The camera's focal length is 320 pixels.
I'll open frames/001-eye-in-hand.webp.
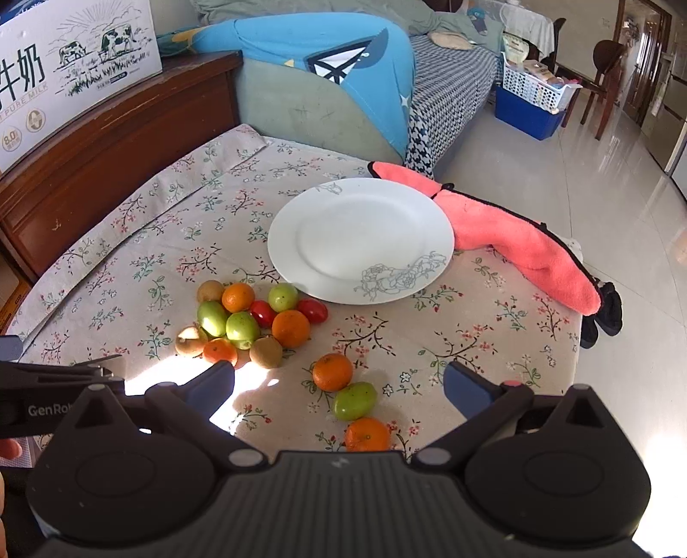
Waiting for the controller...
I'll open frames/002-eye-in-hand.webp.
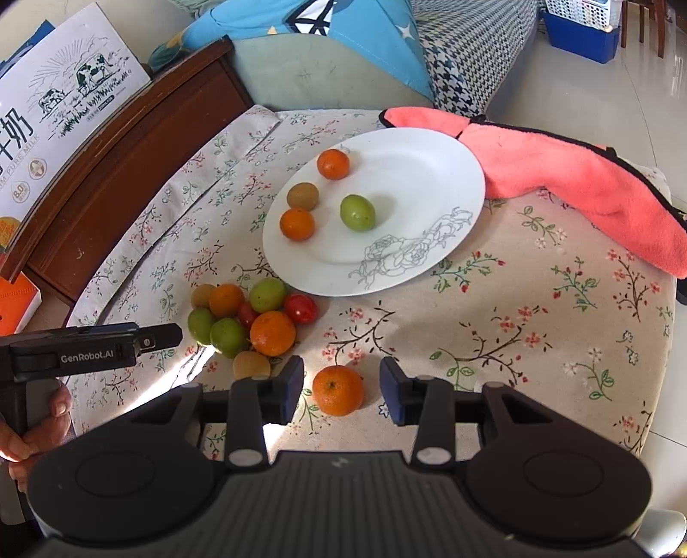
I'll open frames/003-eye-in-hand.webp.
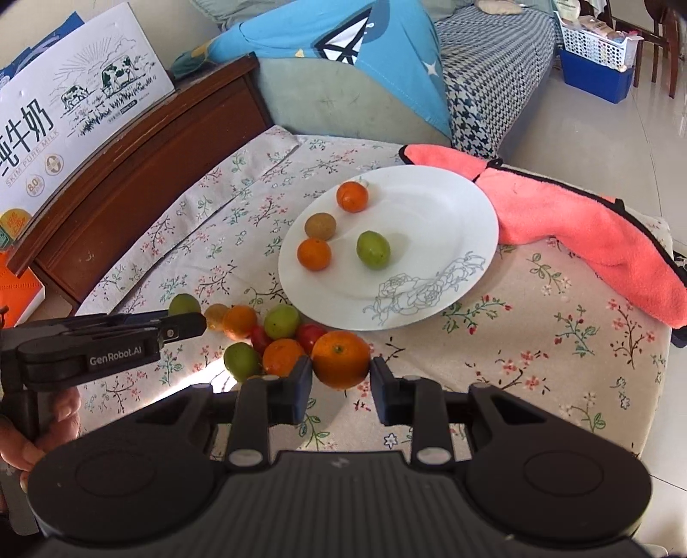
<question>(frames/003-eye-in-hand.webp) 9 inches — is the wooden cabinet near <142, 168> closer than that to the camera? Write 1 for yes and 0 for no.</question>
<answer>0</answer>
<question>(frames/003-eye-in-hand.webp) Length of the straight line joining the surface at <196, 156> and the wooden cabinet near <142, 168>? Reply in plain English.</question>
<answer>In the real scene, the surface at <196, 156> and the wooden cabinet near <142, 168> are separated by 3.7 inches, point to point.</answer>
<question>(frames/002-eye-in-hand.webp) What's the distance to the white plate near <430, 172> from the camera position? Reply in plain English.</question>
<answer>The camera is separated from the white plate near <430, 172> by 10.6 inches.</answer>
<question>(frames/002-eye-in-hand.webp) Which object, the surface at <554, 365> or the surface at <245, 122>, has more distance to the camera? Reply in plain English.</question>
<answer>Between the surface at <554, 365> and the surface at <245, 122>, the greater distance from the camera belongs to the surface at <245, 122>.</answer>
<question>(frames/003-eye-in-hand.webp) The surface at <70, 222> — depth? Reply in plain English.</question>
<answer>The estimated depth of the surface at <70, 222> from the camera is 12.2 inches.</answer>
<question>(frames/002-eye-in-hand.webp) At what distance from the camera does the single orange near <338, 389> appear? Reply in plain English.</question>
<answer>Along the camera's viewing axis, the single orange near <338, 389> is 7.1 inches out.</answer>
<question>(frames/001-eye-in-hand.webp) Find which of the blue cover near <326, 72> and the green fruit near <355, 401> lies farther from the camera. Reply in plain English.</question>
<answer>When the blue cover near <326, 72> and the green fruit near <355, 401> are compared by camera distance, the farther is the blue cover.</answer>
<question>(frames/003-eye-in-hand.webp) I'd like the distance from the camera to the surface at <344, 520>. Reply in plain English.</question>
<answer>The photo places the surface at <344, 520> at a depth of 1.6 inches.</answer>
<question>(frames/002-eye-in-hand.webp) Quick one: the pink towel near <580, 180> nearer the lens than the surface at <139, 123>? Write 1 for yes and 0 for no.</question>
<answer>1</answer>
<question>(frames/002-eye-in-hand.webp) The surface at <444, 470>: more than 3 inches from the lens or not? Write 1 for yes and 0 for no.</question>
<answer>0</answer>
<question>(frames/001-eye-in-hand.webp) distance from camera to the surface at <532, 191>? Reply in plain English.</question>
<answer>In camera coordinates, the surface at <532, 191> has a depth of 40.6 inches.</answer>
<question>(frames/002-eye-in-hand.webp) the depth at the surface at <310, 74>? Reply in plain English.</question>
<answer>Along the camera's viewing axis, the surface at <310, 74> is 15.5 inches out.</answer>
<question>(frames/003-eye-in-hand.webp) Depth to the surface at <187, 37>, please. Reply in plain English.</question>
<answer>The camera sees the surface at <187, 37> at a depth of 22.5 inches.</answer>
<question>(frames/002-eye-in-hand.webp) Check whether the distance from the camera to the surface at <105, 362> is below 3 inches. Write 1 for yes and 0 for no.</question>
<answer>0</answer>
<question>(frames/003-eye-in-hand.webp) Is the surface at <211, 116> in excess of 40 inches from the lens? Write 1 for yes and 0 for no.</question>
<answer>0</answer>
